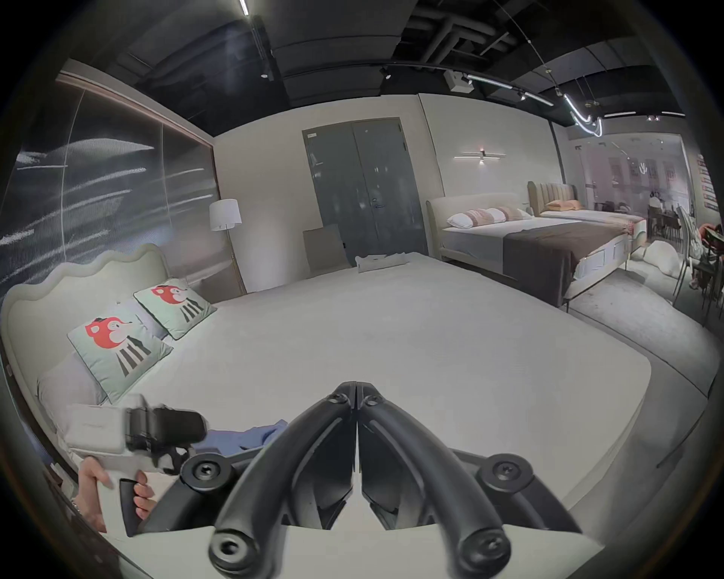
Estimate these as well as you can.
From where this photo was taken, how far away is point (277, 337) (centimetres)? 65 centimetres
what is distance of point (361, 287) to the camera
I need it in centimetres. 99 centimetres
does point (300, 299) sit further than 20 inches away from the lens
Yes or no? yes
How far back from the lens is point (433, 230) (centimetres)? 296 centimetres
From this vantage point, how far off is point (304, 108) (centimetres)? 230 centimetres
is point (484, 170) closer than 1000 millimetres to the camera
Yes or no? no
